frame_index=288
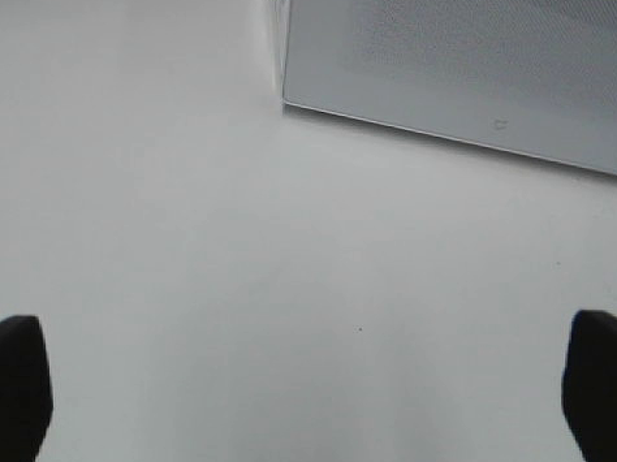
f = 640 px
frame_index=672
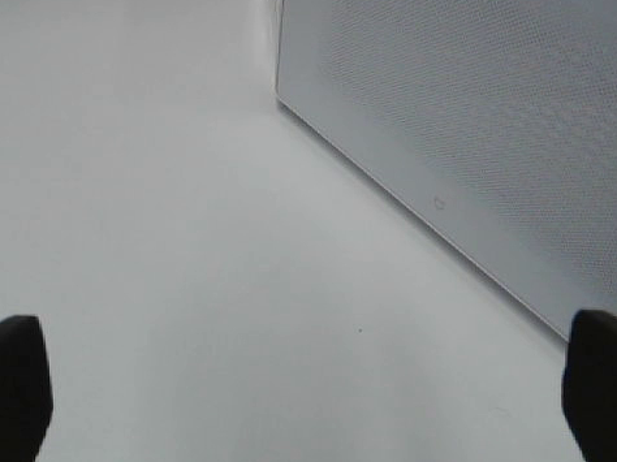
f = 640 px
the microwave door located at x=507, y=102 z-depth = 35 centimeters
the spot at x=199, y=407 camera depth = 37 centimeters
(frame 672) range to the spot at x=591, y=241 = 35 centimeters
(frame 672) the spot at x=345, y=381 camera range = 39 centimeters
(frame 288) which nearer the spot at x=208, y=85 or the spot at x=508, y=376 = the spot at x=508, y=376
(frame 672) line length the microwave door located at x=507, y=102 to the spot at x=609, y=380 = 27 centimeters
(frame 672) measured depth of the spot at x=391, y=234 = 46 centimeters
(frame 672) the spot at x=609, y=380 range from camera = 11 centimeters
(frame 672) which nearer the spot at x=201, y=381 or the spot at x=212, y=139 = the spot at x=201, y=381
